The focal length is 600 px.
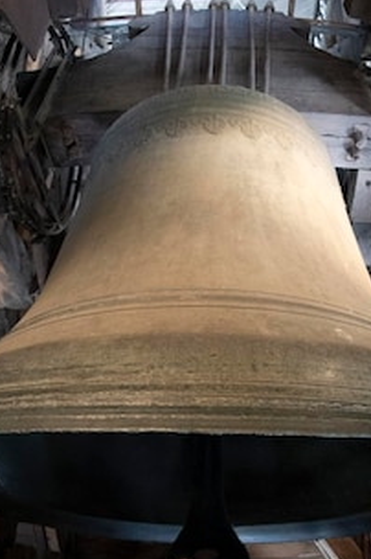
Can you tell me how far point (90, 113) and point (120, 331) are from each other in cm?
267

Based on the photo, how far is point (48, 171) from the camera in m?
3.99

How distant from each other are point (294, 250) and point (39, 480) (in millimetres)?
1451

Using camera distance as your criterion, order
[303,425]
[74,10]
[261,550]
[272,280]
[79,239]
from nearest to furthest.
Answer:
[303,425], [272,280], [79,239], [74,10], [261,550]

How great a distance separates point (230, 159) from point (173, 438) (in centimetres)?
120

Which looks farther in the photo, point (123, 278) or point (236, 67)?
point (236, 67)

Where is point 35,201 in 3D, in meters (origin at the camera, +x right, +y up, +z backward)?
(-0.88, 0.45, -3.78)

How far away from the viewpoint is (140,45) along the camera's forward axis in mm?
3968

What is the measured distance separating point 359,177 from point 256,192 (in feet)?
6.21

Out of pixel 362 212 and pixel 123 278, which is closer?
pixel 123 278

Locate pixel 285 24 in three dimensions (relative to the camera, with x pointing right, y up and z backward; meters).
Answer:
(0.64, 1.57, -3.94)

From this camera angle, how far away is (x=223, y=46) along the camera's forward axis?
3.82 m

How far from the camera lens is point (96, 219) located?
7.34 feet

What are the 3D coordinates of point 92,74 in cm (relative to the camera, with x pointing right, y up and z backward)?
(-55, 123, -394)

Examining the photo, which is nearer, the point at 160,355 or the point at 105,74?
the point at 160,355

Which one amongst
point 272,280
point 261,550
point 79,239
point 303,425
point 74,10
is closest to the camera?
point 303,425

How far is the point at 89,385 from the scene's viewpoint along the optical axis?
1.21 metres

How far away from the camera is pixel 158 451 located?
2.69 metres

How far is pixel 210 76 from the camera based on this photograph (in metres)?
3.68

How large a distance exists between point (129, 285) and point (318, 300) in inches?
20.7

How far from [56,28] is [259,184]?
262 cm

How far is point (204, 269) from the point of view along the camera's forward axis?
1714 millimetres

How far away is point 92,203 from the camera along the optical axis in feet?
7.86
